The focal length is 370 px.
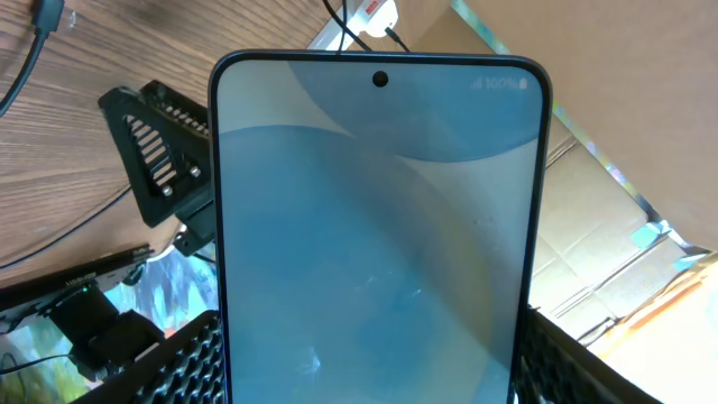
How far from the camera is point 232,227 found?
3.31 inches

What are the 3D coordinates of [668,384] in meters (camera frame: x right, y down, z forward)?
(0.740, 0.437, 0.869)

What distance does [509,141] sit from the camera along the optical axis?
7.8 centimetres

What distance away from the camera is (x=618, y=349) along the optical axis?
0.89 m

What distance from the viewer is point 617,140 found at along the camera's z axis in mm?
724

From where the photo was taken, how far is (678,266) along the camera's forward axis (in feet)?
2.76

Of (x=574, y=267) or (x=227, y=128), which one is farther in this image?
(x=574, y=267)

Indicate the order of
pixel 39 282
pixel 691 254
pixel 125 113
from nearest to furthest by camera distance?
pixel 125 113
pixel 39 282
pixel 691 254

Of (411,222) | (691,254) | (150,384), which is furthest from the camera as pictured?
(691,254)

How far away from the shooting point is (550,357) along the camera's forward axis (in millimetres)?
76

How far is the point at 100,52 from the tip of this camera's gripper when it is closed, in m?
0.30

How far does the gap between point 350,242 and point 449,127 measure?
34 millimetres

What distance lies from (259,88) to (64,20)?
0.25 m

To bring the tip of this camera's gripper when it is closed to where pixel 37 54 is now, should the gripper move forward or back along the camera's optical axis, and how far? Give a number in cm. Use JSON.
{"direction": "forward", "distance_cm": 13.6}

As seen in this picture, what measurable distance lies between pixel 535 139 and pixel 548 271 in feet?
3.15

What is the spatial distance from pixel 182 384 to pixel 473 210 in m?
0.07

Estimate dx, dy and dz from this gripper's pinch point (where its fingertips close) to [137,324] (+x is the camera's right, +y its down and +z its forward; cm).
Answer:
(-30.0, 13.1, 39.3)

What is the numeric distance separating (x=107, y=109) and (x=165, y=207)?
0.209ft

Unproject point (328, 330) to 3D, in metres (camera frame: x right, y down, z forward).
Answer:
(-0.008, 0.031, 0.089)

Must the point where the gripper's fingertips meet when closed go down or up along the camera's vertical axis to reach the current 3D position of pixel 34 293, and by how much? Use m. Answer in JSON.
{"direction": "down", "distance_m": 0.077}

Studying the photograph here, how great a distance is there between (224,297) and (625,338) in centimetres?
109.1

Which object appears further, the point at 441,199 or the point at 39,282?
the point at 39,282

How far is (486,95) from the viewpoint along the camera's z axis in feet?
0.25

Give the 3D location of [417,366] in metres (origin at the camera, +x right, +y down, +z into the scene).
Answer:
(0.014, 0.041, 0.091)

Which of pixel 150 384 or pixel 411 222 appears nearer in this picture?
pixel 150 384

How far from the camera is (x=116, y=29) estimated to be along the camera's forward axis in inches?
10.43

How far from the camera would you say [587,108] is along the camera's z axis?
0.72 meters
